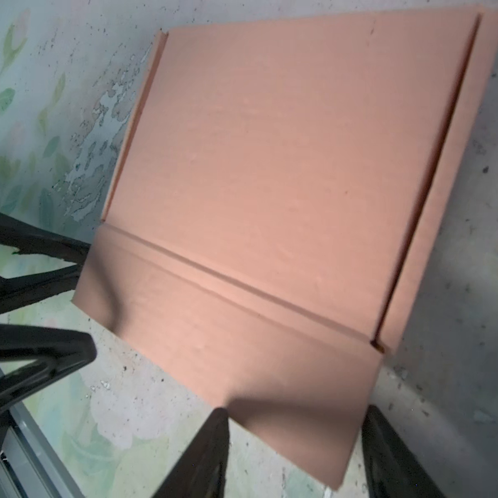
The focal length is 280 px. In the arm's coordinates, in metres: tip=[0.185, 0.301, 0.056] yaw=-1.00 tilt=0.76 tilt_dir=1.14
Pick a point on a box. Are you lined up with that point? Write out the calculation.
Box: at (301, 125)
Where the gripper would land if lowered vertically: (287, 421)
Error right in the picture ≈ 0.007 m
Error up in the picture ≈ 0.098 m
Picture right, in the arm's axes = (cos(yaw), sin(yaw)) = (cos(-1.00), sin(-1.00)) = (0.540, -0.841)
Picture up, in the arm's axes = (-sin(yaw), cos(yaw)) = (0.841, 0.540)
Move = error right · picture right + error up · picture up = 0.007 · (0.540, -0.841) + 0.098 · (0.841, 0.540) = (0.086, 0.047) m
Goal = tip + move = (0.185, 0.301) + (0.086, 0.047) = (0.271, 0.348) m
Length of the move = √(0.086² + 0.047²) = 0.098 m
Lined up (within 0.02 m)? 0.098 ≥ 0.02, so no
